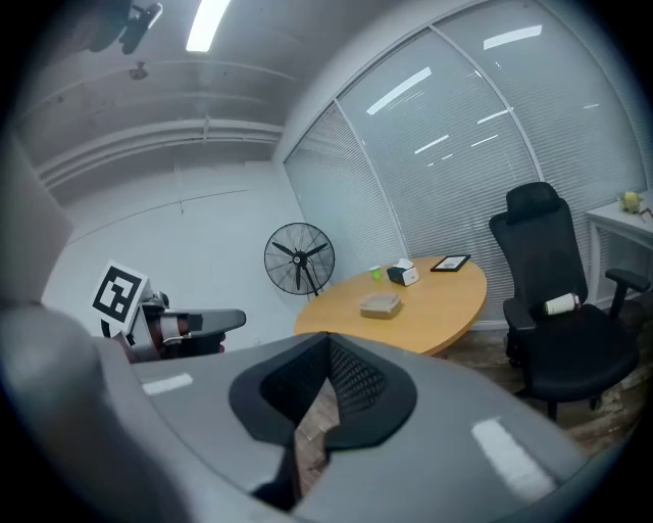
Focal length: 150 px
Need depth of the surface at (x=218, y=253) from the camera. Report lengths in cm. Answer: 142.5
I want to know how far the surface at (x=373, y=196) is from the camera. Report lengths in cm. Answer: 123.0
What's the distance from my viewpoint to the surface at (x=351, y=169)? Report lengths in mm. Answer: 1273
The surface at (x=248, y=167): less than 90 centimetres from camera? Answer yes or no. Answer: No
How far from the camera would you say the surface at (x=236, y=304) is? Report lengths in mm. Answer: 1444
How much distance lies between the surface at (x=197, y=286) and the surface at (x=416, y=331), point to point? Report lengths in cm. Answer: 179.8
